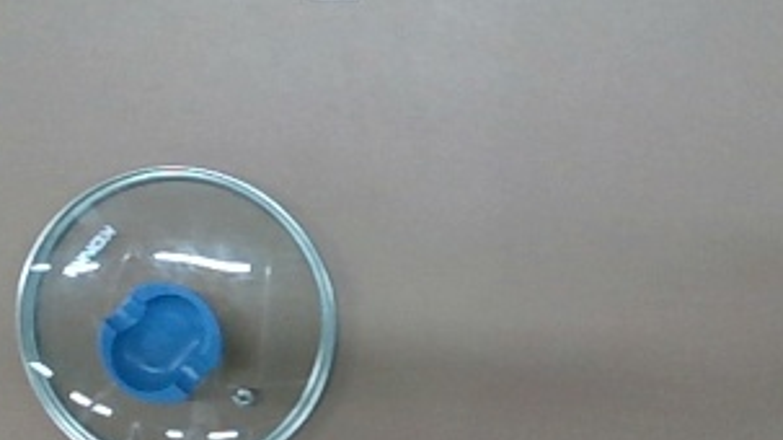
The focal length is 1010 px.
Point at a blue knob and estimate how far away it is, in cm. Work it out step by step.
Location: (158, 342)
Edges: (120, 387), (202, 297)
Apparent span = sqrt((202 - 120)^2 + (387 - 297)^2) = 122 px
Physical span: about 6.1 cm
Depth = focal length * physical span / apparent span = 1010 * 6.1 / 122 = 50.5 cm
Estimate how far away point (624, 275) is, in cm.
53.3
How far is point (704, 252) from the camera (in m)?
0.530
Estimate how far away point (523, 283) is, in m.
0.535
